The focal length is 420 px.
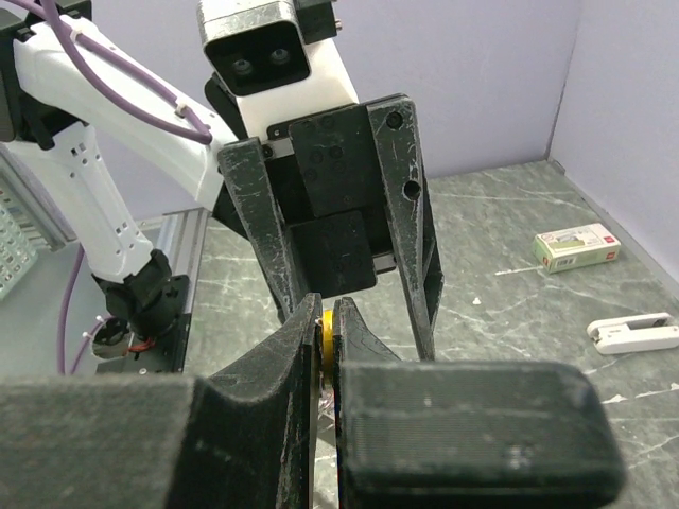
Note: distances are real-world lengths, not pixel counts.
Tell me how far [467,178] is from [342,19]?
1.260ft

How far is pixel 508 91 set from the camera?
78.1 cm

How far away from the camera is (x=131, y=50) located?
0.649 meters

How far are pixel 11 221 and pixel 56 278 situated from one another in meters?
0.123

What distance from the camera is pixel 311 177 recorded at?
0.699 ft

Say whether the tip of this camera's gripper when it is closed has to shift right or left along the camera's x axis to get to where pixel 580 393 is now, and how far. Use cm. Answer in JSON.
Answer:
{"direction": "right", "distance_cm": 2.2}

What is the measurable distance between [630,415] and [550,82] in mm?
596

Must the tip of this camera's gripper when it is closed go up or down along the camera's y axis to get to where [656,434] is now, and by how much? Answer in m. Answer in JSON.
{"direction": "down", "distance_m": 0.186}

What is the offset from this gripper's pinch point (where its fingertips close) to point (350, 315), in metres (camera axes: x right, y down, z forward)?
(0.004, 0.001, -0.033)

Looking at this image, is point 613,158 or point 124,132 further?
point 613,158

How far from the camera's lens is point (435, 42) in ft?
2.302

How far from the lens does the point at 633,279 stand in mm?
616

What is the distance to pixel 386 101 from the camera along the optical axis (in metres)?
0.194

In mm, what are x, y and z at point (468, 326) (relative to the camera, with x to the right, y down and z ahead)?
(171, 105, 588)

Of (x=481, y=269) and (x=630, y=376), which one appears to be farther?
(x=481, y=269)

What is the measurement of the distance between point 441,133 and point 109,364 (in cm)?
69.7

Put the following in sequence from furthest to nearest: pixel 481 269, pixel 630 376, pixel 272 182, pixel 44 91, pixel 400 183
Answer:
pixel 481 269 > pixel 630 376 > pixel 44 91 > pixel 272 182 > pixel 400 183

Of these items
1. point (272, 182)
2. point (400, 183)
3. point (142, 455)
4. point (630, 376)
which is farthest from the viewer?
point (630, 376)

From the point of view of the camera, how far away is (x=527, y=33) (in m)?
0.714

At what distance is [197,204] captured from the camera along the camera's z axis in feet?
2.801

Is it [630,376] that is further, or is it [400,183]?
[630,376]

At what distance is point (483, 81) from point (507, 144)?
15.9 cm

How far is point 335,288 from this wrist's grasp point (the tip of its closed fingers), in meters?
0.087

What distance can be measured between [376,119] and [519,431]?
0.175 meters

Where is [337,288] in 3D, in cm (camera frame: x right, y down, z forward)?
(-0.5, 2.1, 23.6)

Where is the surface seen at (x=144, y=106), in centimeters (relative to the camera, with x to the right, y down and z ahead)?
(-15.6, -11.1, 31.8)

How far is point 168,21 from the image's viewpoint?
0.629 m
